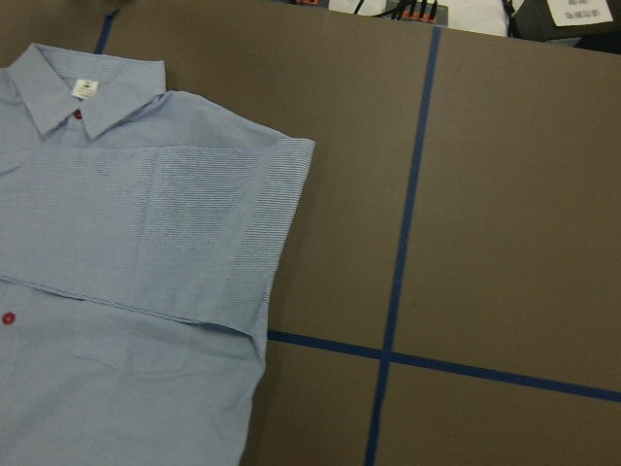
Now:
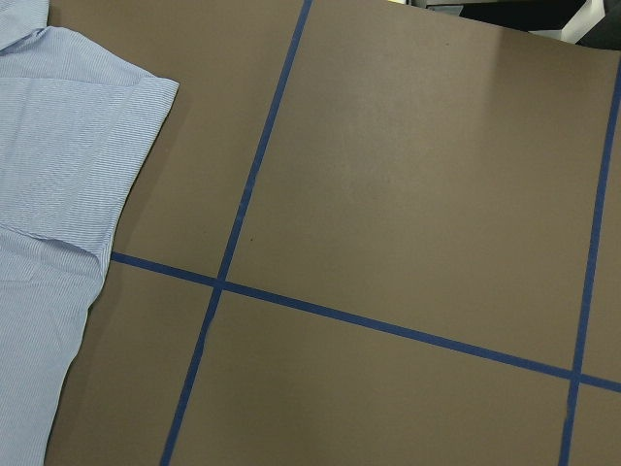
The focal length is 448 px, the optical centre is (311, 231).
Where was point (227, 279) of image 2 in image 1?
[393, 349]
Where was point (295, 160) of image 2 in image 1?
[447, 215]
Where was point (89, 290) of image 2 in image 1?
[248, 375]
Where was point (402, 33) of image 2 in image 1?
[536, 73]
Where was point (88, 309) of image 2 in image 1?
[252, 396]
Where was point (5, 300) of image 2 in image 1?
[157, 393]
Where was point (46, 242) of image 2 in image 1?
[194, 325]
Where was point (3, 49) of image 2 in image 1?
[122, 119]
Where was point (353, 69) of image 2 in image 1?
[492, 114]
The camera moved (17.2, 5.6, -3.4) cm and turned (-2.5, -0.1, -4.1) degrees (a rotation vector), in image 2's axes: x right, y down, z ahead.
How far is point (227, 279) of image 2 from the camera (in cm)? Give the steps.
Same point in image 1: (393, 349)
Lens distortion: small
Corrected for the turn = (393, 349) rotated by (2.5, 0.1, 4.1) degrees = (385, 334)
Disparity in x = 385 - 227 = 158 px
Pixels from centre = 385 - 311 = 74 px
Depth = (focal length * move right - pixels from centre * move ahead) / disparity = (448 * 17.2 - 74 * (-3.4)) / 158 = (7705.6 - (-251.6)) / 158 = 7957.2 / 158 = 50.4 cm
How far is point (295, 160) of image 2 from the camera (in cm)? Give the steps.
Same point in image 1: (447, 215)
Lens distortion: small
Corrected for the turn = (447, 215) rotated by (2.5, 0.1, 4.1) degrees = (450, 205)
Disparity in x = 450 - 295 = 155 px
Pixels from centre = 450 - 311 = 139 px
Depth = (focal length * move right - pixels from centre * move ahead) / disparity = (448 * 17.2 - 139 * (-3.4)) / 155 = (7705.6 - (-472.6)) / 155 = 8178.2 / 155 = 52.8 cm
